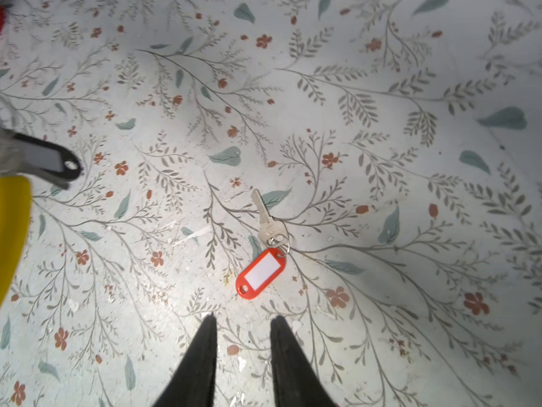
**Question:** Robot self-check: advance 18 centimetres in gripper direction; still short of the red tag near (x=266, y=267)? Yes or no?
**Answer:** No.

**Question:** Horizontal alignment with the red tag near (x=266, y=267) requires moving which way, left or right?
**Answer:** Right.

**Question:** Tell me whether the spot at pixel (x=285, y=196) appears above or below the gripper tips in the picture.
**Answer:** Above.

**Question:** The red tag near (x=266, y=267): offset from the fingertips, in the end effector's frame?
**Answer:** 2.1 centimetres to the right, 4.9 centimetres down, 8.6 centimetres forward.

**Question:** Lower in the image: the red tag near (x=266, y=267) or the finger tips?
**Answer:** The finger tips.

